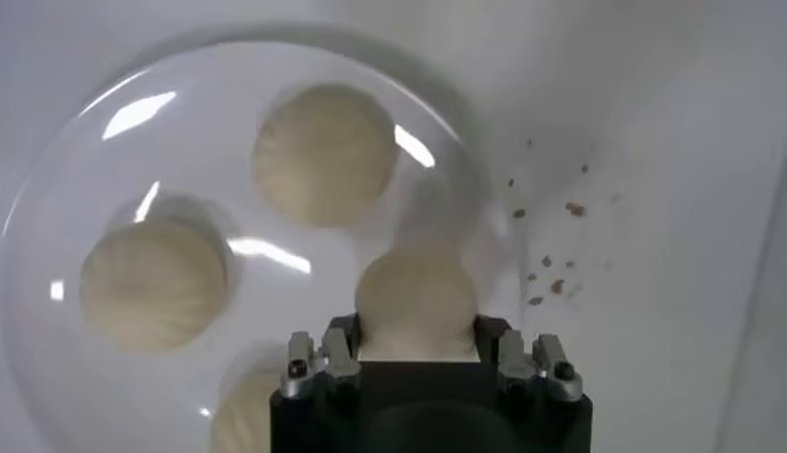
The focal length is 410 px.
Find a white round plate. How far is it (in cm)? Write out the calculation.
Location: (149, 158)
Edges: (158, 63), (282, 354)
Apparent span = √((282 - 158)² + (354 - 63)²) = 316 px
Actual span ≈ 19.7 cm
Distance from the camera = focal length × actual span / apparent span = 410 × 19.7 / 316 = 25.6 cm
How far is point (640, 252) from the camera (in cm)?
30.4
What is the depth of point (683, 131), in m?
0.297
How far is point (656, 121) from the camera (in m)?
0.294
